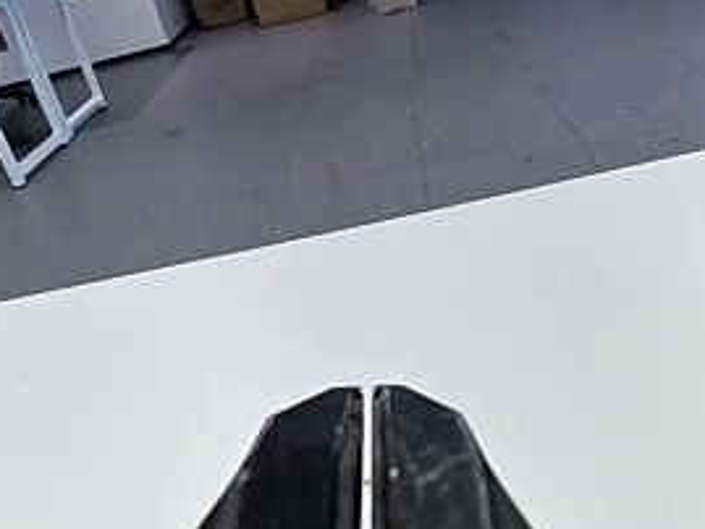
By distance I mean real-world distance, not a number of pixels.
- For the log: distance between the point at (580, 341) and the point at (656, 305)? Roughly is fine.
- About 3 cm.
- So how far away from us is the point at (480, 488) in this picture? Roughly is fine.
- About 7 cm.
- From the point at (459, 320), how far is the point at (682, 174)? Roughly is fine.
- About 15 cm.
